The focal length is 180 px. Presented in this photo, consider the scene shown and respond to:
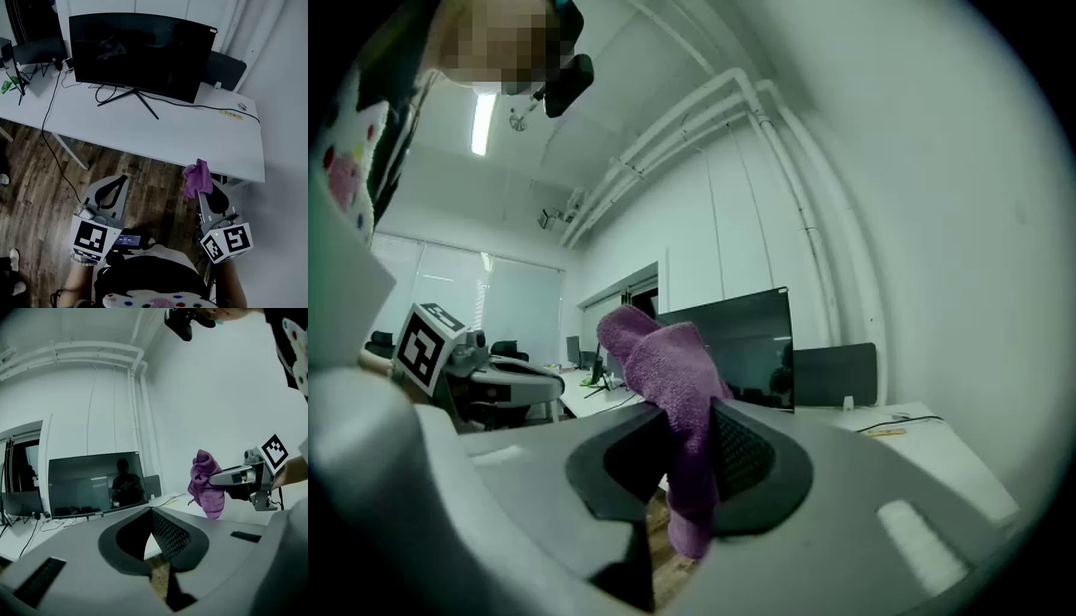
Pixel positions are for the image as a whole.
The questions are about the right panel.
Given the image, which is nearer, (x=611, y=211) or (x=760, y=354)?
(x=760, y=354)

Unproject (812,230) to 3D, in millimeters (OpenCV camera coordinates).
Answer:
(595, -380, 754)

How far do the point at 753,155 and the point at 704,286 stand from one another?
1076 mm

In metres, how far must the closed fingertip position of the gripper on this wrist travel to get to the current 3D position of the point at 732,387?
0.51

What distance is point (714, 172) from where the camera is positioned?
50.88 inches

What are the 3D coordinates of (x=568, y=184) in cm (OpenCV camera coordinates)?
(-205.3, -207.3, 236.7)

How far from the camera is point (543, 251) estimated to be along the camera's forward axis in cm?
253.0

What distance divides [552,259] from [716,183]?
2.95 metres

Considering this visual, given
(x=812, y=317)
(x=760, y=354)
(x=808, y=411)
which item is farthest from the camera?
(x=812, y=317)

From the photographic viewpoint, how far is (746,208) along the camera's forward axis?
1.08 metres

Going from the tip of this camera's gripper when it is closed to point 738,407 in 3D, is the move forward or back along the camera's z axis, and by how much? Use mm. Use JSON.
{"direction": "back", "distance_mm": 19}

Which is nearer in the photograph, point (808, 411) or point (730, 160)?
point (808, 411)

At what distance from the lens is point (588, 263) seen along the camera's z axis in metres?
2.79

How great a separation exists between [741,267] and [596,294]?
209.1 centimetres

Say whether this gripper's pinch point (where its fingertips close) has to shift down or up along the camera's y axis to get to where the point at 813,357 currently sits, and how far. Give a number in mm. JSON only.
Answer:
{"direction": "down", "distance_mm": 152}

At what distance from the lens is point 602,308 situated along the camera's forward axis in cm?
249.6

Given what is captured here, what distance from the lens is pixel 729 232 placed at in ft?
3.75

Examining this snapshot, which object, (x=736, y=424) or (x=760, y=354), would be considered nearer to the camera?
(x=736, y=424)

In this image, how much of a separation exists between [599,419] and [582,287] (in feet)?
10.87

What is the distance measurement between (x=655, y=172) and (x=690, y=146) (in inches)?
22.06

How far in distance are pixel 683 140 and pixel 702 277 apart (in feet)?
4.57

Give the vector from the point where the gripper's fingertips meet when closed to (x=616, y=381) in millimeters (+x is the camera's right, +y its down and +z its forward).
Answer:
(-659, 611, 1398)

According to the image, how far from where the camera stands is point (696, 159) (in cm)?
145.5

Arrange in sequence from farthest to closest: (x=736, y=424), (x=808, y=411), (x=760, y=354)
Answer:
(x=808, y=411)
(x=760, y=354)
(x=736, y=424)

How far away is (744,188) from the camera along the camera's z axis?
1.10 m

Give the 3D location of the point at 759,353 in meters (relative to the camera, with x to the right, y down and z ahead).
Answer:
(0.206, 0.137, 0.528)

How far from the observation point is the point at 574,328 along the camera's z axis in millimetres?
2808
